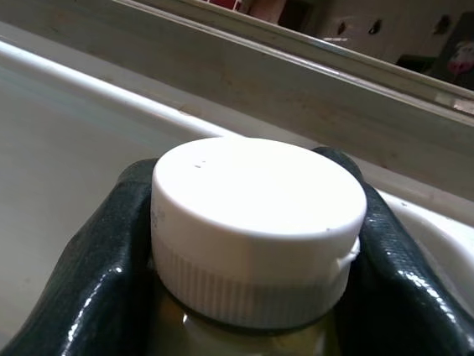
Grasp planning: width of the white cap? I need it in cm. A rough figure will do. About 4 cm
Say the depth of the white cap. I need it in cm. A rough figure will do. About 6 cm
